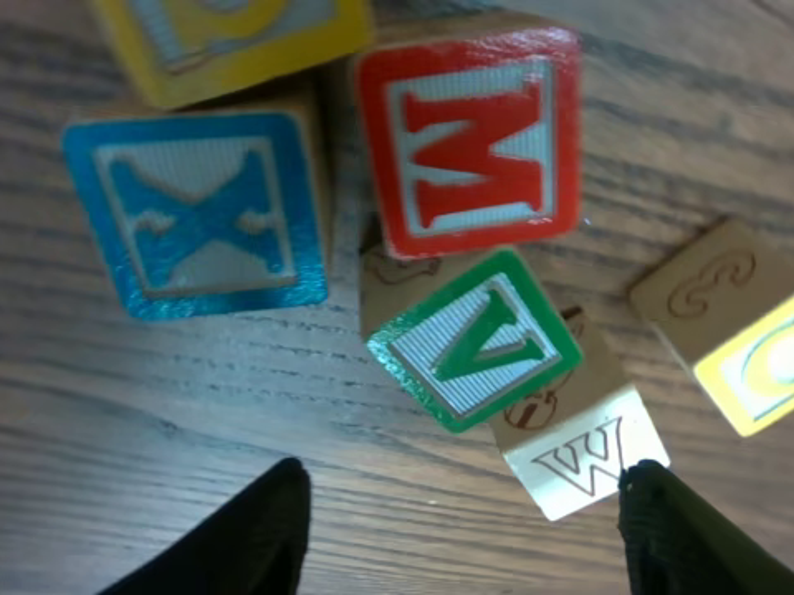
To narrow the gap between the green-faced block at pixel 468,337 and the pretzel block at pixel 741,308 by nudging only the pretzel block at pixel 741,308, which side of the pretzel block at pixel 741,308 do you touch, right or left, in the camera's view? Right
If the photo is flipped horizontally, on which side of the pretzel block at pixel 741,308 would the green-faced block at pixel 468,337 appear: right or left? Right
